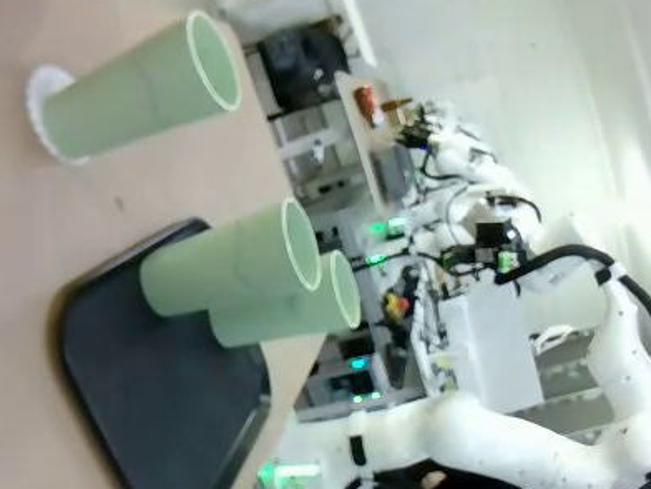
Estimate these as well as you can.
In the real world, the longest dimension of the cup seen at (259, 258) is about 17.3 cm.
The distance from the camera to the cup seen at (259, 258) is 52.4 cm.
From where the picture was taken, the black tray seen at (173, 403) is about 57.9 cm away.
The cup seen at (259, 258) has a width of 7.3 cm.
